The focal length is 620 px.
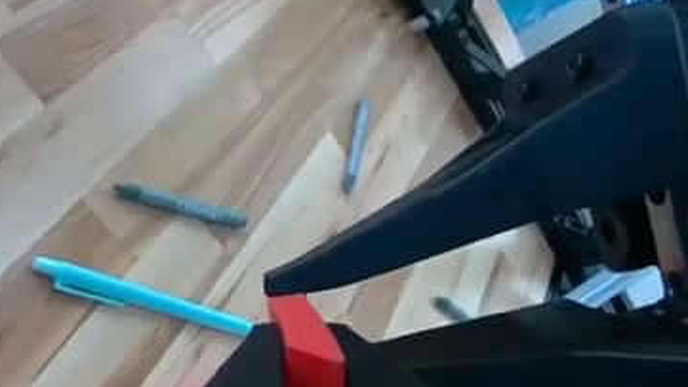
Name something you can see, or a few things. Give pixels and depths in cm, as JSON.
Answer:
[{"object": "red eraser", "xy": [307, 386], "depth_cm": 8.8}]

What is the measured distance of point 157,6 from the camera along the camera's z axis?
1.206ft

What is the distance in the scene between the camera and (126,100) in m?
0.334

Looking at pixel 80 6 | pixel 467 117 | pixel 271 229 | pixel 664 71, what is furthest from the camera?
pixel 467 117

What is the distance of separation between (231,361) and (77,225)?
23.6cm

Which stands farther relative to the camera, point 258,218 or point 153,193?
point 258,218

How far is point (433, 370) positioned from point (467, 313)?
0.439 meters

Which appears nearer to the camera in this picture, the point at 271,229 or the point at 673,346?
the point at 673,346

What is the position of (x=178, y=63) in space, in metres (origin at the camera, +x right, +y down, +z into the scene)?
(-0.100, -0.078, 0.370)

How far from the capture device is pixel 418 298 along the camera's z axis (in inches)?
19.70

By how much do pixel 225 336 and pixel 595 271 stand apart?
49.1cm

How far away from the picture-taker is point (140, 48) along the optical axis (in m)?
0.350

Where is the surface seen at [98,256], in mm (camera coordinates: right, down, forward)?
(-124, 31, 295)

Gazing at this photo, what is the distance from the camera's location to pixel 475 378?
0.130m

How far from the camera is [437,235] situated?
12.9 centimetres

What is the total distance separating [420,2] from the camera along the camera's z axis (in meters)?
0.591

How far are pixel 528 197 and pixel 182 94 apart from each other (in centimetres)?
28.0

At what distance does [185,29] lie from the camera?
1.250 feet
